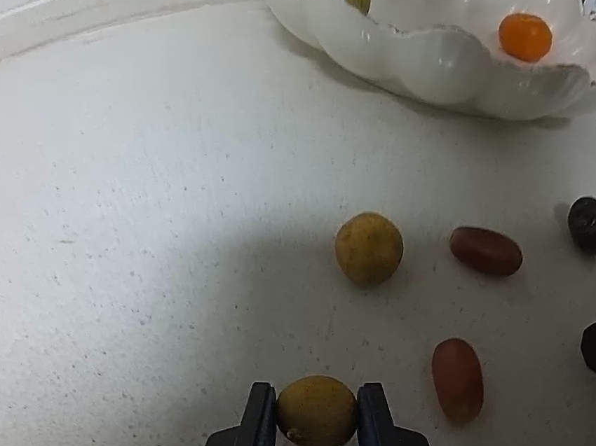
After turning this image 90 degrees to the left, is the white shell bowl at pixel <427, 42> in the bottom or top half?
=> top
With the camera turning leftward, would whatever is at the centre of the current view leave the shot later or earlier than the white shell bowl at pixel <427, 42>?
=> later
